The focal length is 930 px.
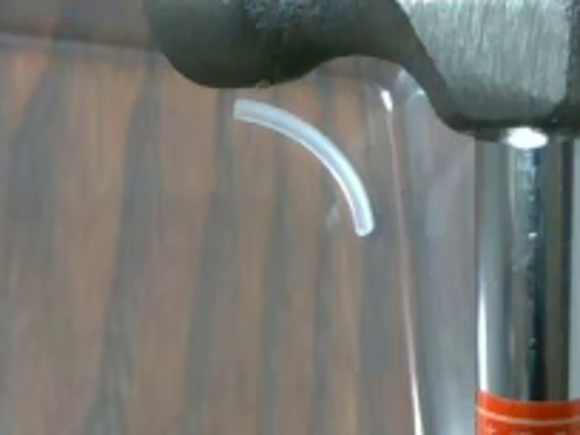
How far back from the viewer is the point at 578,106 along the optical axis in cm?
6.7

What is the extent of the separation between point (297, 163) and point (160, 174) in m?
0.028

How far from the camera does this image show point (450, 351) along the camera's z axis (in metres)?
0.195

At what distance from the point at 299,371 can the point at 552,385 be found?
11.8 cm

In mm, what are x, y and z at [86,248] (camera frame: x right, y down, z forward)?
(-36, 6, 187)

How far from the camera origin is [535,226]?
0.070 meters

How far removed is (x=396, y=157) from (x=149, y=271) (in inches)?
2.31

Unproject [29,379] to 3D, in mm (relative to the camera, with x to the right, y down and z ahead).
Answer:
(-44, 29, 176)

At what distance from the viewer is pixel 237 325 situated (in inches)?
7.37

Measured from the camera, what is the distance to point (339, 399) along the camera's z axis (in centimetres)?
18.6

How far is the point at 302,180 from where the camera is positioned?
0.661 ft

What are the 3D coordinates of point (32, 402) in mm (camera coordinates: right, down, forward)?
(-43, 32, 175)

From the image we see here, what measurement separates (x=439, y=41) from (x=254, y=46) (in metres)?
0.016

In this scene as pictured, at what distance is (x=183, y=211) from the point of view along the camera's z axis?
0.193 meters

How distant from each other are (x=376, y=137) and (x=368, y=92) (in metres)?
0.011

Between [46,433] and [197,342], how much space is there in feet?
0.098

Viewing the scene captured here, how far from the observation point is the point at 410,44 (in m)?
0.071

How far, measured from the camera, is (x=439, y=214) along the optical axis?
206 millimetres

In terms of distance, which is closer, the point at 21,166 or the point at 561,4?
the point at 561,4
